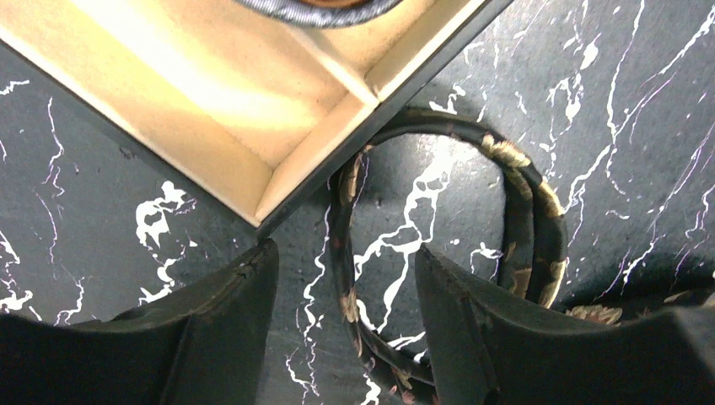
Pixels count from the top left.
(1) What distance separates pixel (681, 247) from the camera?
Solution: 19.8 cm
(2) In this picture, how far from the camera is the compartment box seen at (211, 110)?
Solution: 15.1 cm
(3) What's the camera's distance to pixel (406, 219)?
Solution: 18.5 cm
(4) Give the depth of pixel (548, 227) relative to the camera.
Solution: 17.5 cm
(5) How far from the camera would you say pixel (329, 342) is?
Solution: 22.8 cm
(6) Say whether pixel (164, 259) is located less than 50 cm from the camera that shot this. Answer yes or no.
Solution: yes
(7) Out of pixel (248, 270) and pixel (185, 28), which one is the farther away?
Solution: pixel (185, 28)
